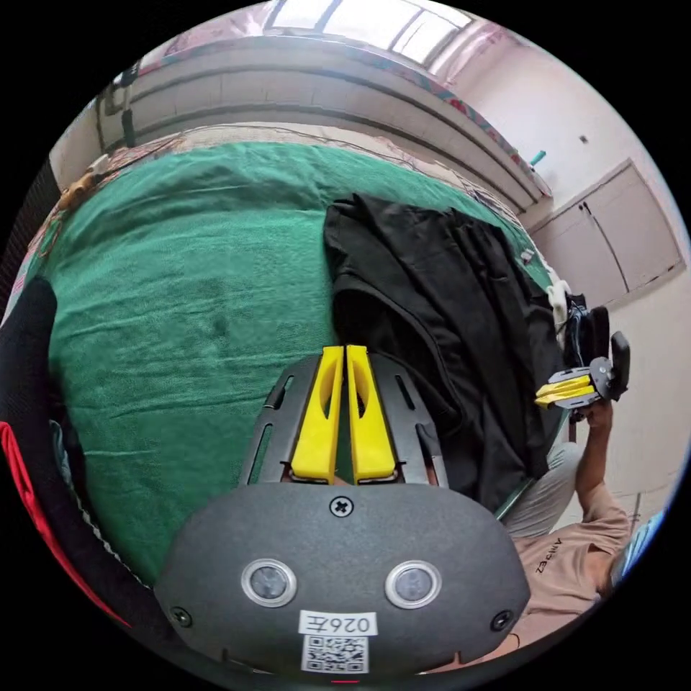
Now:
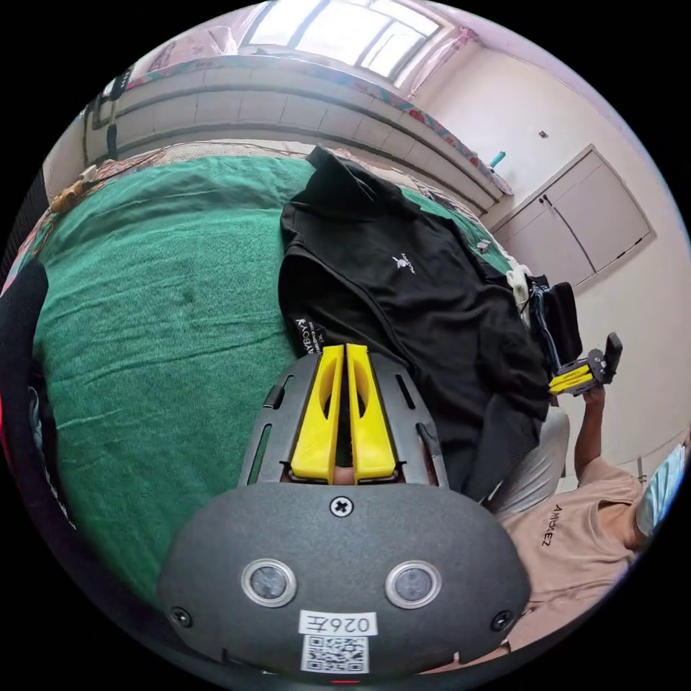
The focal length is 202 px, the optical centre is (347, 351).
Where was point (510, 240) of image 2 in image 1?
[548, 243]
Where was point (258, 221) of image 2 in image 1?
[296, 227]
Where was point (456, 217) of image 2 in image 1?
[503, 223]
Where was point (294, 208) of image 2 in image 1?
[339, 212]
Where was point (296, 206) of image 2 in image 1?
[341, 209]
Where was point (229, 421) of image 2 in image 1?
hidden
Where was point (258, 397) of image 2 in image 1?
hidden
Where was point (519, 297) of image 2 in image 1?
[557, 317]
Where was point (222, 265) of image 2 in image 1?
[257, 288]
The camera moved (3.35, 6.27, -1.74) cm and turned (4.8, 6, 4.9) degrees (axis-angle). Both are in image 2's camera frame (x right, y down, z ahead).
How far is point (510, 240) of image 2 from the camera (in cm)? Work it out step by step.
Same point in image 1: (548, 243)
Lens distortion: too large to triangulate
Estimated depth: about 174.4 cm
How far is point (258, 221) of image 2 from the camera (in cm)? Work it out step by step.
Same point in image 1: (296, 227)
Lens distortion: too large to triangulate
Estimated depth: about 25.2 cm
